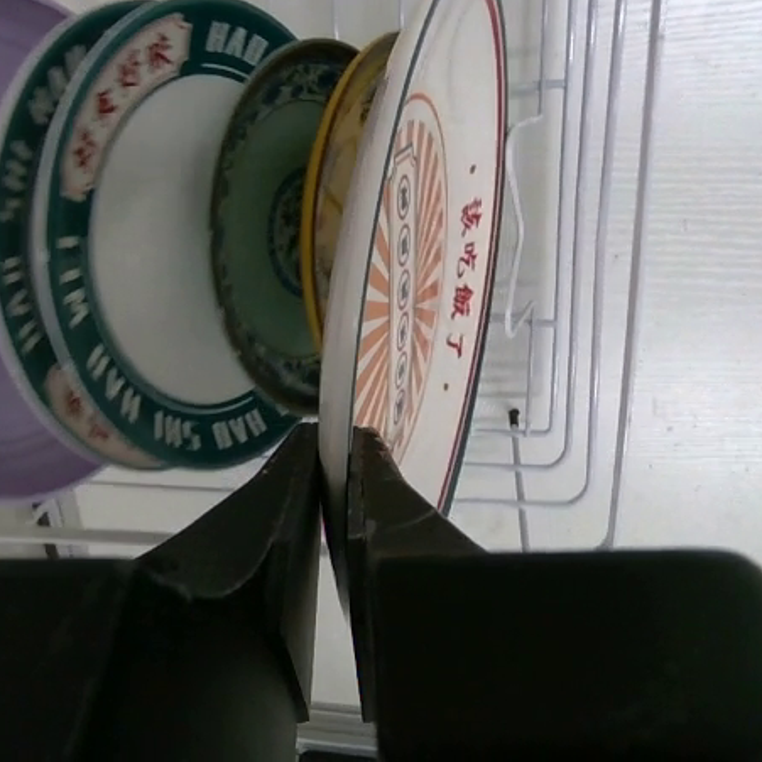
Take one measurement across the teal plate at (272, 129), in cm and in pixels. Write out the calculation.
Real size: about 12.1 cm
Edges: (255, 382), (293, 45)
Apparent size = sqrt((293 - 255)^2 + (382 - 45)^2) = 339 px
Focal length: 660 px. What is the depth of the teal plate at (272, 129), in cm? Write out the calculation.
Depth = focal length * real size / apparent size = 660 * 12.1 / 339 = 23.6 cm
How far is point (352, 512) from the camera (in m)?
0.10
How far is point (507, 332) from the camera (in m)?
0.35
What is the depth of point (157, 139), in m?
0.23
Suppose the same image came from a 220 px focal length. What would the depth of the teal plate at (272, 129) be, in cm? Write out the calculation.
Depth = focal length * real size / apparent size = 220 * 12.1 / 339 = 7.9 cm
